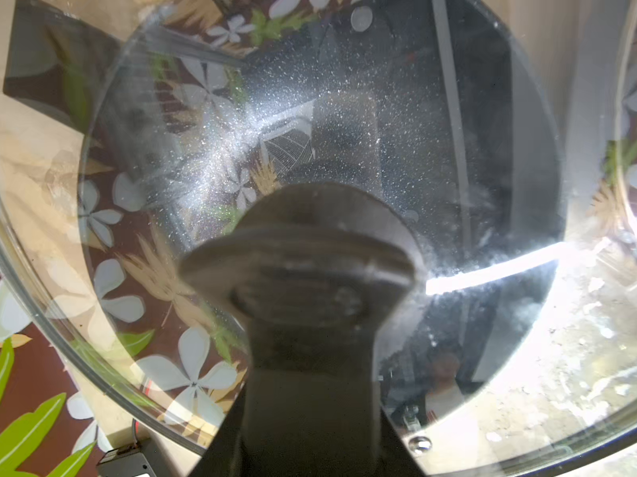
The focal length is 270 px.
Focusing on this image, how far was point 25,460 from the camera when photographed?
0.944ft

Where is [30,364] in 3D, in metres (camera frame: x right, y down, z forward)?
(-0.349, 0.143, 0.313)

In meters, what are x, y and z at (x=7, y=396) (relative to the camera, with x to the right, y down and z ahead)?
(-0.345, 0.164, 0.285)

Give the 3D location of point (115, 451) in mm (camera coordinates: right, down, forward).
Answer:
(-245, 241, 316)

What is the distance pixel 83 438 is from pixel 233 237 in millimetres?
497

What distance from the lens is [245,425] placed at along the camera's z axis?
0.221 ft

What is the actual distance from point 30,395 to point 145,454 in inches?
6.06

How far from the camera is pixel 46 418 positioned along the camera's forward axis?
1.040ft

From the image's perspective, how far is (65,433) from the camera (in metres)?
0.332

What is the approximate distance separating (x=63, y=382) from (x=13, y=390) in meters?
0.055

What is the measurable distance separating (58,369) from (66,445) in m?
0.089

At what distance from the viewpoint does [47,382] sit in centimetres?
32.6

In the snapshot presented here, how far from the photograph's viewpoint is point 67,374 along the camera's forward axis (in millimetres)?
350

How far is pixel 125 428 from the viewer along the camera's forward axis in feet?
1.055

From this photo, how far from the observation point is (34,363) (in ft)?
1.039

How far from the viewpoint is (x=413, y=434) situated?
165 mm
